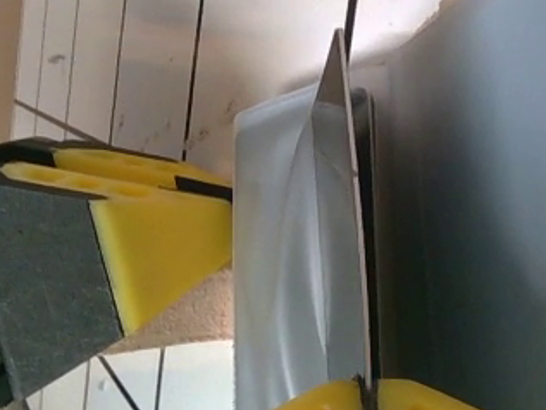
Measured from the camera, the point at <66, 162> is 21.6 centimeters away.
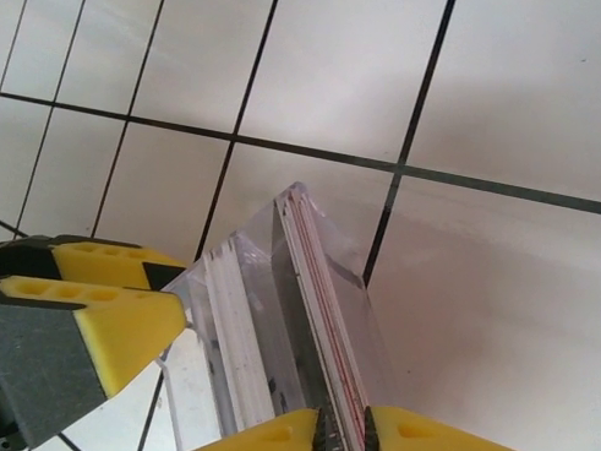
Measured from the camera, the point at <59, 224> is 34.6 centimeters away.
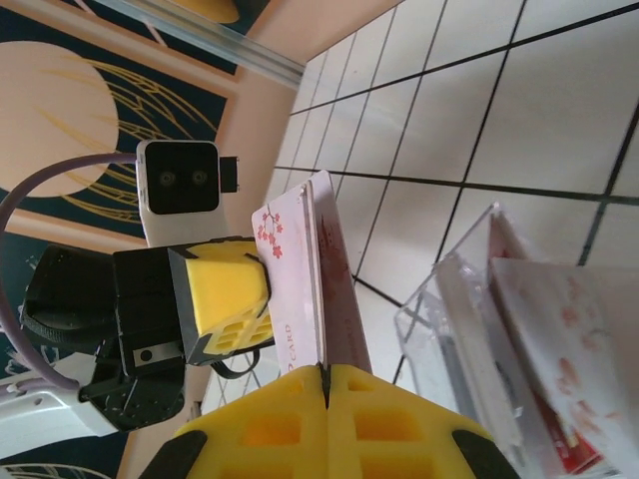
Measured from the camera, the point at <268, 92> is 78.4 centimeters away.
